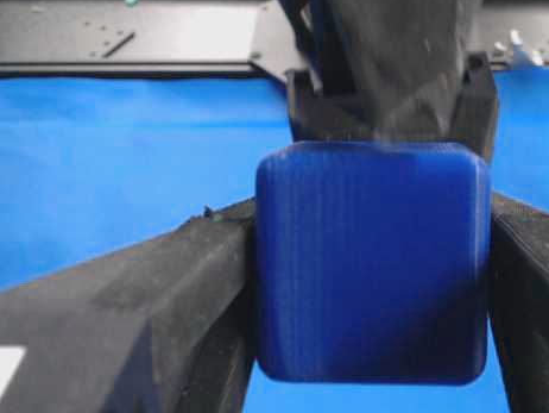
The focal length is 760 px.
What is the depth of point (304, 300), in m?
0.151
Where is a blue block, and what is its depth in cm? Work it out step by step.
Location: (373, 231)
Edges: (258, 262), (486, 264)
Apparent size = sqrt((486 - 258)**2 + (264 - 262)**2) = 228 px
Physical size ~ 4.6 cm
Depth = focal length * physical size / apparent size = 760 * 4.6 / 228 = 15.3 cm
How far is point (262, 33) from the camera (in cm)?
66.0
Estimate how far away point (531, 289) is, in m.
0.122
